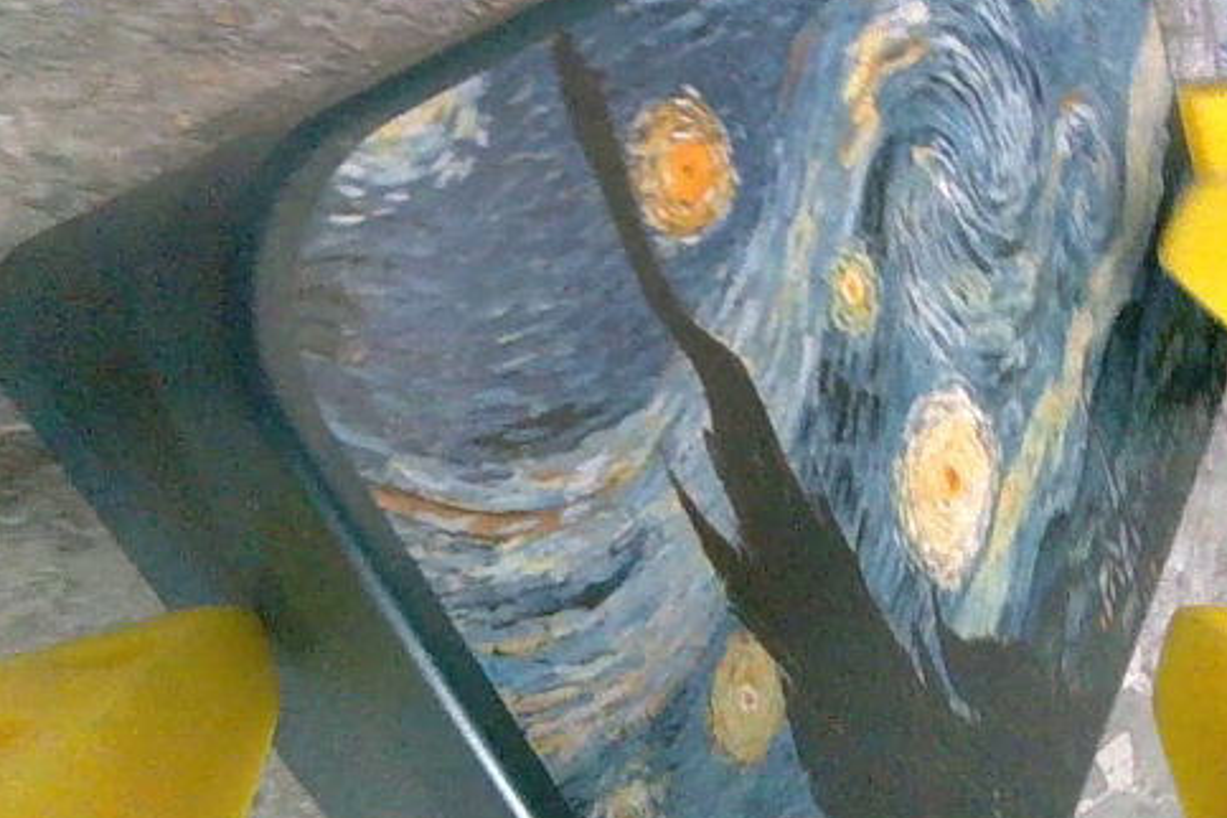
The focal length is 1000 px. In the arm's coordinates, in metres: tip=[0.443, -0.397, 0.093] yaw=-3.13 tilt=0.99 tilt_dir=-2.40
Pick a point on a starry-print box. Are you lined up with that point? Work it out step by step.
Starry-print box: pixel (677, 402)
Where the gripper would land if lowered vertically: (712, 663)
Error right in the image ≈ -0.012 m
Error up in the image ≈ 0.023 m
Image right, in the arm's axes = (cos(yaw), sin(yaw)) = (cos(-3.13), sin(-3.13)) = (-1.000, -0.012)
Image up, in the arm's axes = (-sin(yaw), cos(yaw)) = (0.012, -1.000)
Move = error right × image right + error up × image up = -0.012 × (-1.000, -0.012) + 0.023 × (0.012, -1.000) = (0.012, -0.023) m
Target = tip + move = (0.443, -0.397) + (0.012, -0.023) = (0.455, -0.420) m
Length of the move = √(0.012² + (-0.023)²) = 0.026 m
Lined up (within 0.02 m)? 0.026 ≥ 0.02, so no
